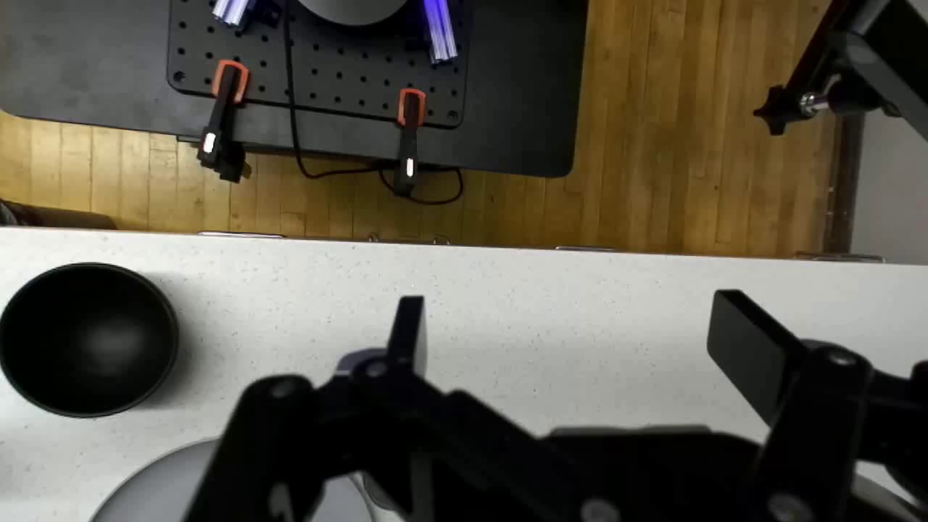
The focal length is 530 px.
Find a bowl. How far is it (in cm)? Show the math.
Location: (88, 321)
Endpoints: (89, 263), (89, 416)
Apparent span = 416 − 263 = 153 px
Real span ≈ 12.1 cm
Depth = focal length × real span / apparent span = 530 × 12.1 / 153 = 41.9 cm
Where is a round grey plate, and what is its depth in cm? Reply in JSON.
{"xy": [153, 497], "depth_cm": 48.4}
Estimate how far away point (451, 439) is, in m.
0.086
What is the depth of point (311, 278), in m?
0.510
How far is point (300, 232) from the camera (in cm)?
137.7
